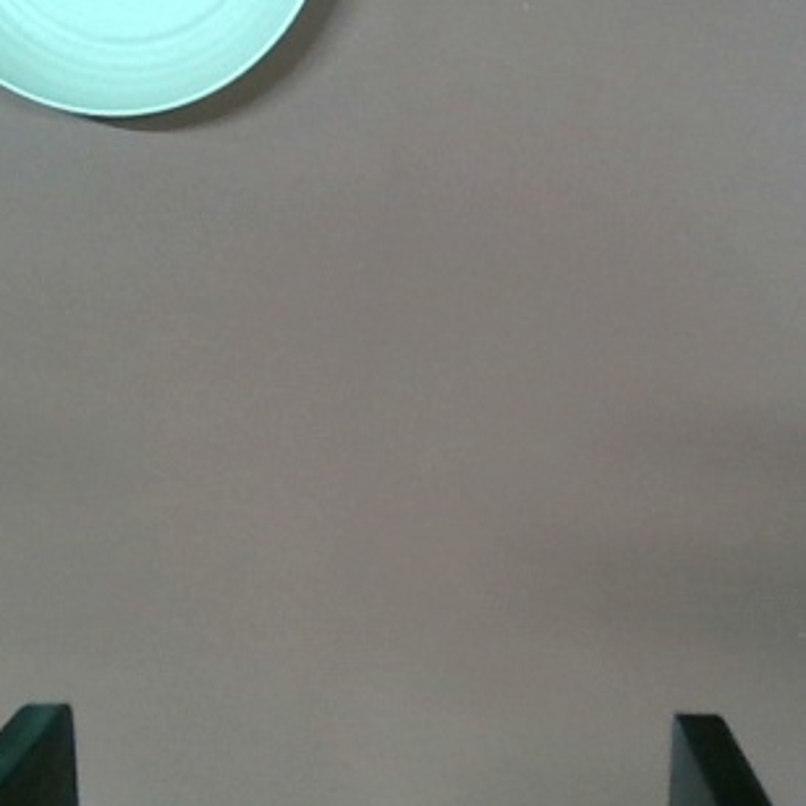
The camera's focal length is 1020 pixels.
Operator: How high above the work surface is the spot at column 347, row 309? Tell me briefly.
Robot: It's 0.0 cm up.
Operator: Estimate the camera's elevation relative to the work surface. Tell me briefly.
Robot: The camera is at 53.8 cm.
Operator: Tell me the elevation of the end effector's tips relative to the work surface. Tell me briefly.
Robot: The tips are 39.0 cm up.
